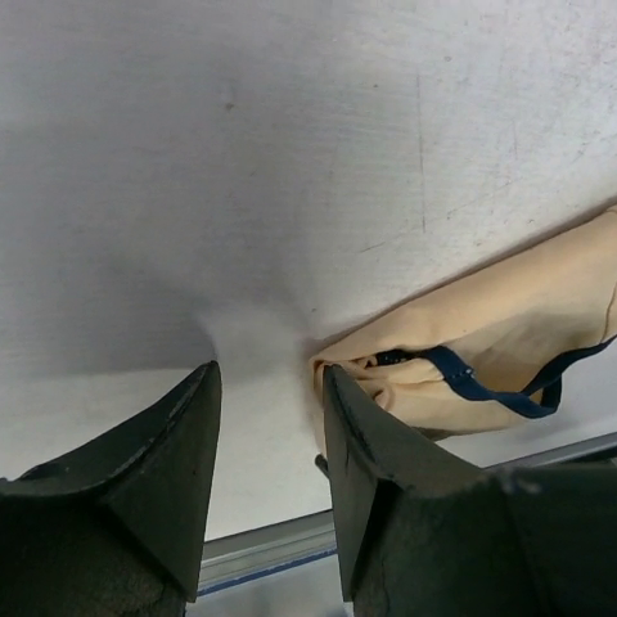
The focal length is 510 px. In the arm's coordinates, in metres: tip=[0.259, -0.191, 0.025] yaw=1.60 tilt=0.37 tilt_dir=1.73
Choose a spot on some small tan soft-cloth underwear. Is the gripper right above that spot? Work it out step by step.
Small tan soft-cloth underwear: at (508, 320)
Where the gripper would land: (261, 343)
Offset right in the image ≈ 0.089 m
Offset up in the image ≈ -0.014 m, after correcting for the viewing angle (in raw pixels, the point is above the landing spot)
Image right, in the arm's axes = (cos(yaw), sin(yaw)) = (cos(1.60), sin(1.60)) = (-0.029, 1.000)
Image up, in the arm's axes = (-sin(yaw), cos(yaw)) = (-1.000, -0.029)
Move = offset right * image right + offset up * image up = 0.089 * (-0.029, 1.000) + (-0.014) * (-1.000, -0.029) = (0.011, 0.089) m
New position = tip + move = (0.259, -0.191) + (0.011, 0.089) = (0.270, -0.102) m
Length of the move = sqrt(0.011^2 + 0.089^2) = 0.090 m
Lined up (within 0.02 m)? 0.090 >= 0.02, so no
